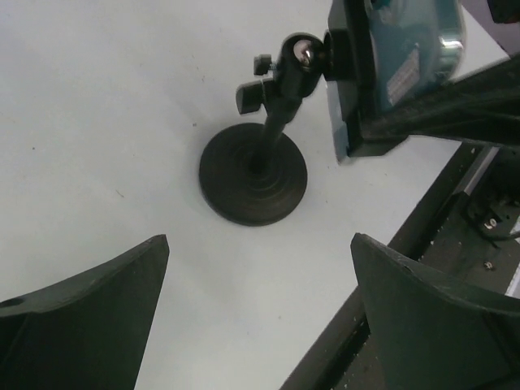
How far do I shift left or right to line up with the black round disc at (249, 198)?
Left 1.1 centimetres
Question for the scene: gripper goes 20 centimetres ahead in its facing direction — is the black round disc at (249, 198) still beyond it?
A: Yes B: No
B: No
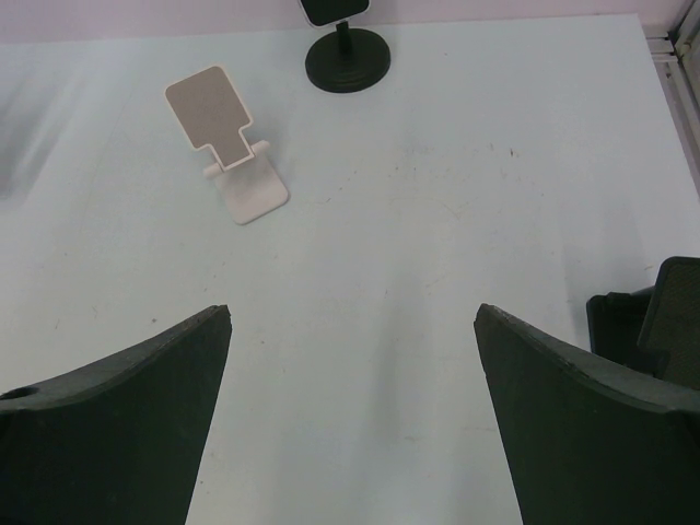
How far do I shift left or right to line up with the white phone stand at (205, 101)?
A: right 14.1 centimetres B: left 14.1 centimetres
B: left 14.1 centimetres
Question for the scene: gripper goes 70 centimetres ahead in its facing direction — is the white phone stand at (205, 101) still beyond it?
A: No B: Yes
A: No
